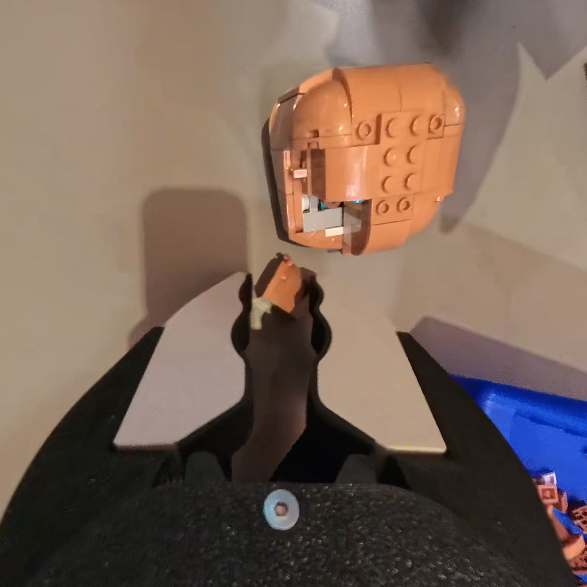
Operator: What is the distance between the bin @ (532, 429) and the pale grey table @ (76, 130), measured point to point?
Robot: Just about 10.8 inches.
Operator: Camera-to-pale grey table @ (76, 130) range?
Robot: 5.3 inches or so.
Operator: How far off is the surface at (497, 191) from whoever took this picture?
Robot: Looks like 7.0 inches.
